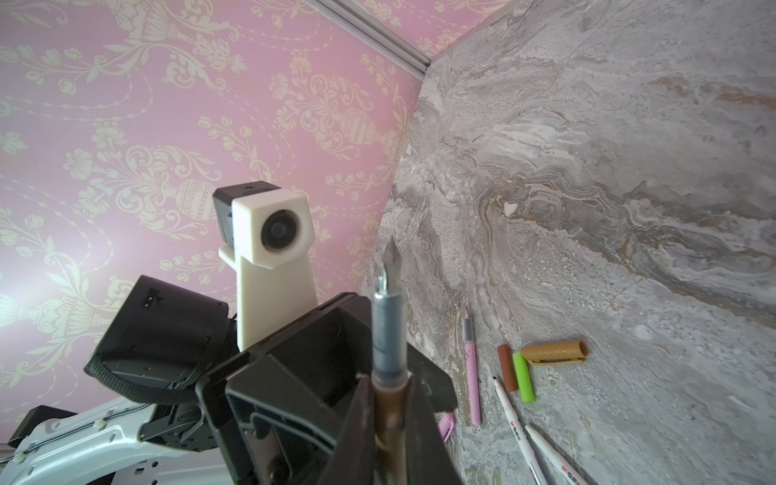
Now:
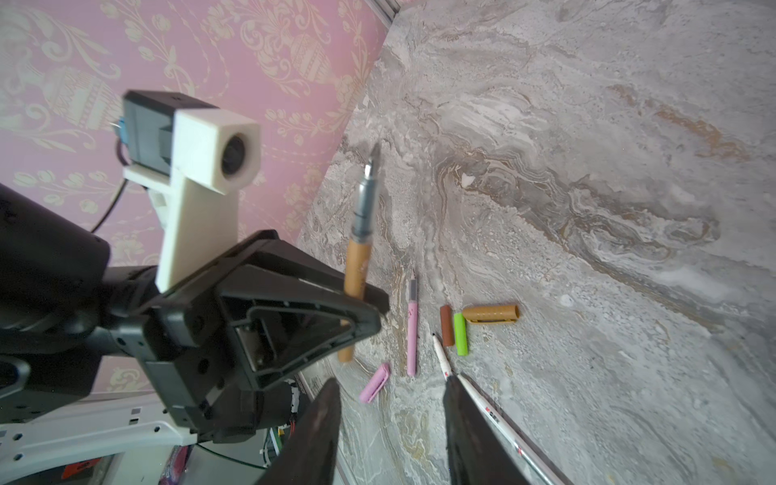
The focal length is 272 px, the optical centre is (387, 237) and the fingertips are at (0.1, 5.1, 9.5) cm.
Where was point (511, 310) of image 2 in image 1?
[575, 348]
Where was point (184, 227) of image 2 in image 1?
[249, 300]
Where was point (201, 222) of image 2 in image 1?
[266, 293]
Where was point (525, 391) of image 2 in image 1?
[609, 447]
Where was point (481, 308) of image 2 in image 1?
[542, 346]
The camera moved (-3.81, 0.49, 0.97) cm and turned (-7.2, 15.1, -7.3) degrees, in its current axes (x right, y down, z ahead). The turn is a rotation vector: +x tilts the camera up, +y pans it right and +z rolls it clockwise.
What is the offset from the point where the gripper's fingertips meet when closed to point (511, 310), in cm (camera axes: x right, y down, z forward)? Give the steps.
In image 1: (575, 348)
Lens distortion: small
Corrected for the turn = (575, 348) rotated by (7.2, -15.1, 7.3) degrees = (468, 314)
Shift in x = 468 − 511 = -43 px
Pixels from centre = 468 − 387 = 81 px
Depth = (focal length × move right − pixels from centre × move ahead) ÷ shift = (272 × (-3.81) − 81 × 0.97) ÷ (-43) = (-1036.32 − 78.57) ÷ (-43) = -1114.89 ÷ (-43) = 25.9 cm
Right of the camera ≈ 11.8 cm
Down from the camera ≈ 6.5 cm
From the fingertips = (right, down, depth) − fingertips = (11.8, 6.5, 25.9) − (0.1, 5.1, 9.5) = (11.7, 1.4, 16.4) cm
Between the fingers? no
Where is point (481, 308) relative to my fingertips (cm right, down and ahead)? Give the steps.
In image 1: (542, 346)
Lens distortion: small
Corrected for the turn = (542, 346) rotated by (7.2, -15.1, 7.3) degrees = (443, 312)
Shift in x = 443 − 481 = -38 px
Pixels from centre = 443 − 387 = 56 px
Depth = (focal length × move right − pixels from centre × move ahead) ÷ shift = (272 × (-3.81) − 56 × 0.97) ÷ (-38) = (-1036.32 − 54.32) ÷ (-38) = -1090.64 ÷ (-38) = 28.7 cm
Right of the camera ≈ 9.9 cm
Down from the camera ≈ 7.0 cm
From the fingertips = (right, down, depth) − fingertips = (9.9, 7.0, 28.7) − (0.1, 5.1, 9.5) = (9.8, 1.9, 19.2) cm
Between the fingers? no
